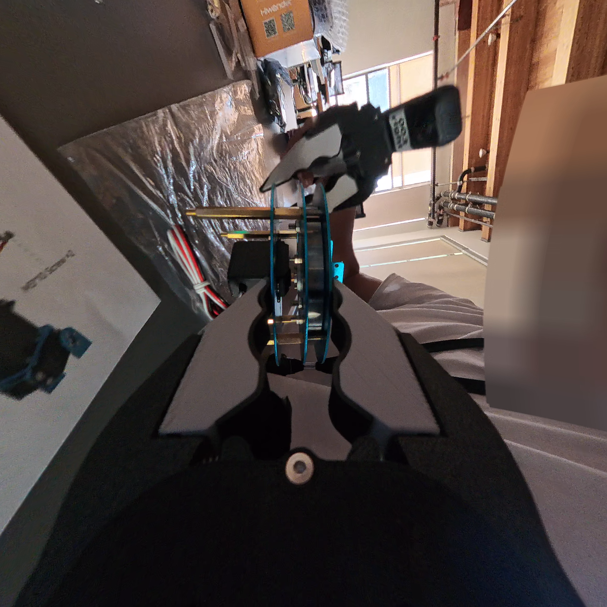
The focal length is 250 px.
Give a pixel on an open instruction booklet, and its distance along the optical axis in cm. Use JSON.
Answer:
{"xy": [49, 262], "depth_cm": 9.6}

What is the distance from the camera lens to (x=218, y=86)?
0.250 m

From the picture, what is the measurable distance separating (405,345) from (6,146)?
0.153m

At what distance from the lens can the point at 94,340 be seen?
0.110 m

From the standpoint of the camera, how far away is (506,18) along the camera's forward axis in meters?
3.360

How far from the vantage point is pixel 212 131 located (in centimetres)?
22.9

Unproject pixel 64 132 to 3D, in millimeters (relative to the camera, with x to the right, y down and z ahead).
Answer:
(-100, -72, 107)

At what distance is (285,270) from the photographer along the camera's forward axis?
13.5 cm

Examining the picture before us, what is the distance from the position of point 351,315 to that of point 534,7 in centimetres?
565.5

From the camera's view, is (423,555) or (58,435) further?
(58,435)

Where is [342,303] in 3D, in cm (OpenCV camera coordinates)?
(1.7, 0.0, 11.0)

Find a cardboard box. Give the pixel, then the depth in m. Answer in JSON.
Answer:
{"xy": [279, 26], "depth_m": 0.342}

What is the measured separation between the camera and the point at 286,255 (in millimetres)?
139

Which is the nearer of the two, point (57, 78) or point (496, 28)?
point (57, 78)

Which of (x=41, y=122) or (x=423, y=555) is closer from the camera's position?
(x=423, y=555)

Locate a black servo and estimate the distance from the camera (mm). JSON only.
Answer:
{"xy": [253, 262], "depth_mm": 142}

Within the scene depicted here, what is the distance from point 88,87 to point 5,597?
0.638ft

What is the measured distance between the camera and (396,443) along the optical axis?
0.062 meters

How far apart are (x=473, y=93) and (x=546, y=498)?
631.1 centimetres

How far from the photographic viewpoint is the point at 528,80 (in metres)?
3.496
